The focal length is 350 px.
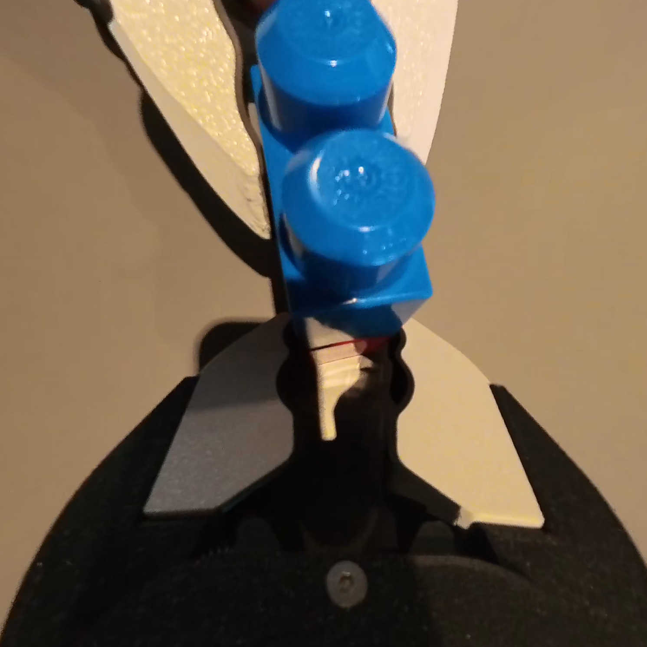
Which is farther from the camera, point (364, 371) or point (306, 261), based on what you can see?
point (364, 371)

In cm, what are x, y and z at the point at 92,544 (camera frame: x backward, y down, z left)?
(-5.7, 3.6, 3.7)

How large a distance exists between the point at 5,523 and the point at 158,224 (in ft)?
0.41

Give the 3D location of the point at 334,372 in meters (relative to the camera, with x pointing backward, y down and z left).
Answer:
(-0.140, 0.021, -0.005)

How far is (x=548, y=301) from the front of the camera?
0.522ft

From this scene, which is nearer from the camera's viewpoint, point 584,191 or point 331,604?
point 331,604

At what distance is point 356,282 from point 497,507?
4.8 cm

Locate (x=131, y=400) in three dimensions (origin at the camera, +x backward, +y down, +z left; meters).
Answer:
(-0.140, 0.031, 0.074)

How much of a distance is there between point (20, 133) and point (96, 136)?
31 millimetres

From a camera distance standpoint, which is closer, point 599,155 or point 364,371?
point 364,371

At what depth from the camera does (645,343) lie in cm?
15.5

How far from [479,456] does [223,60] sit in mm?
105

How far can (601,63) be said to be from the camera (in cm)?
19.9

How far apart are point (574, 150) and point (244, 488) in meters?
0.23

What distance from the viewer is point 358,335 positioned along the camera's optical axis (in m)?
0.10

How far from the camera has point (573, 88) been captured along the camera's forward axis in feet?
0.63

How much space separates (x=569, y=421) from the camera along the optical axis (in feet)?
0.47

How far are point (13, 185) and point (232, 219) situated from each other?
3.64 inches

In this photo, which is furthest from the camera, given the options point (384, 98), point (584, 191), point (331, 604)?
point (584, 191)

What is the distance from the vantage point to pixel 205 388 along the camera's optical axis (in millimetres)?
88

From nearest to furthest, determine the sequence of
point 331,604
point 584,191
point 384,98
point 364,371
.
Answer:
point 331,604
point 384,98
point 364,371
point 584,191

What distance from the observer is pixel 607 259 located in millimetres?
166

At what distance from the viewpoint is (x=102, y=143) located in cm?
16.9
